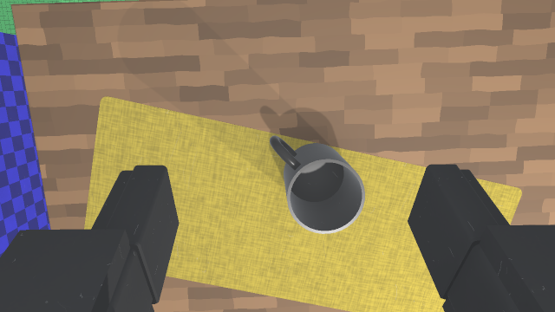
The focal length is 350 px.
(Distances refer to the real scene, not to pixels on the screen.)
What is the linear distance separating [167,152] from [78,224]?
146 mm

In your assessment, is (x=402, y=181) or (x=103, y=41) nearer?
(x=103, y=41)

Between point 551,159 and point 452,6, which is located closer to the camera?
point 452,6

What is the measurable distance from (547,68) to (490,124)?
0.286 feet

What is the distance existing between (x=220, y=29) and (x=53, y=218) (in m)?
0.31

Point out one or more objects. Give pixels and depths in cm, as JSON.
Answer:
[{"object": "mug", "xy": [320, 186], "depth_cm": 42.7}]

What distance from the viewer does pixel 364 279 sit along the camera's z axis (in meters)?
0.46

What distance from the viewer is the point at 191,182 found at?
16.78 inches

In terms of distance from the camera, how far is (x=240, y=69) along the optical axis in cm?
40.1

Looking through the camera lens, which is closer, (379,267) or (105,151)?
(105,151)

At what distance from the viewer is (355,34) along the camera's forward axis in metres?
0.40

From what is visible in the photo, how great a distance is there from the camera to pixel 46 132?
41.1 centimetres

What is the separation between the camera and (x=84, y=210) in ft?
1.41

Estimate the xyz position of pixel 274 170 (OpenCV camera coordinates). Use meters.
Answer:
(-0.004, 0.017, 0.425)

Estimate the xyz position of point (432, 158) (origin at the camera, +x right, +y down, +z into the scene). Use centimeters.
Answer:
(18.7, 0.3, 42.7)

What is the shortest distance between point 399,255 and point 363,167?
12.7cm

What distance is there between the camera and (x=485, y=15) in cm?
39.4

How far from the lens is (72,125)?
41.0 centimetres
